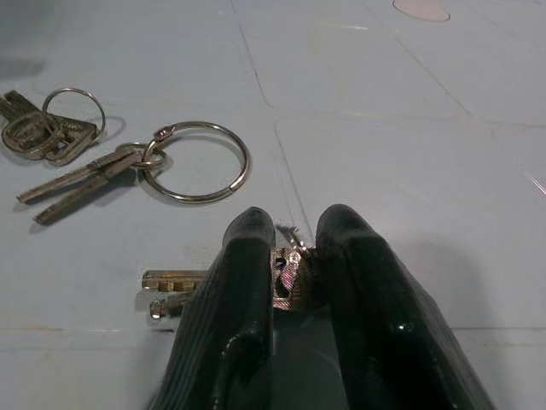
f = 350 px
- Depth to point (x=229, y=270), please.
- 7.2cm
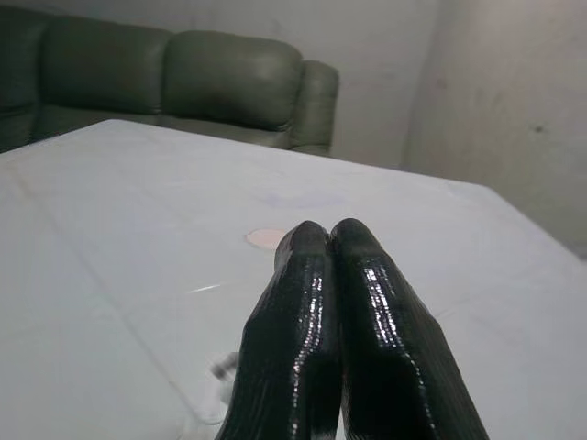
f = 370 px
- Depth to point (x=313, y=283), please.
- 6.9cm
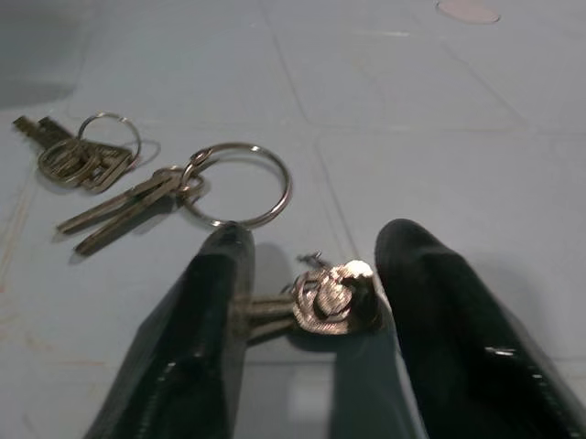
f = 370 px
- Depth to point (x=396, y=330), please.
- 10.2cm
